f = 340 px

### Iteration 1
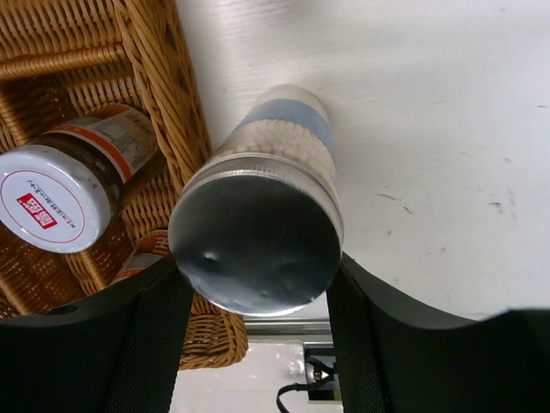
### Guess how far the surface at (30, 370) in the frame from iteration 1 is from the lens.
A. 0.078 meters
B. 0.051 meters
B

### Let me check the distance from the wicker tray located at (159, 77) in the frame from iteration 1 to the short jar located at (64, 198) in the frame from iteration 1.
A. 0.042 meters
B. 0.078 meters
B


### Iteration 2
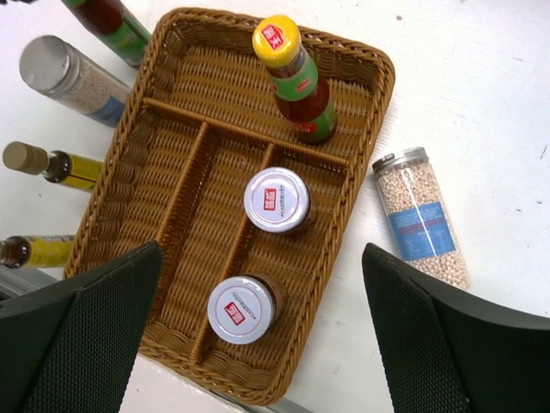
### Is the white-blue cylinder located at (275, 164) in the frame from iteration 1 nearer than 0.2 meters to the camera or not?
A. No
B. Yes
B

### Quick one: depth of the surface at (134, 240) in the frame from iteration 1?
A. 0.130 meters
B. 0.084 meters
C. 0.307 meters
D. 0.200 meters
C

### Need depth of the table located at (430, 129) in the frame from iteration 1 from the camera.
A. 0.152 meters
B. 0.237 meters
B

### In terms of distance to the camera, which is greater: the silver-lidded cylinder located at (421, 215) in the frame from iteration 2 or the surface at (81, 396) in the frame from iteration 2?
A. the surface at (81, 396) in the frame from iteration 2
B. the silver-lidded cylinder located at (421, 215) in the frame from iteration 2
B

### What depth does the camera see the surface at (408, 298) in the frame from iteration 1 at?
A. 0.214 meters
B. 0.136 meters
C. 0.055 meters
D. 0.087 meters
D

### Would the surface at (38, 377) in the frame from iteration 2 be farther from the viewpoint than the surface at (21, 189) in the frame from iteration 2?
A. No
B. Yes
A

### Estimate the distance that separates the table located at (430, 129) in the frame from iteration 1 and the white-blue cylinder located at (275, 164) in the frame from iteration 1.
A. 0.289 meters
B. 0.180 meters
B

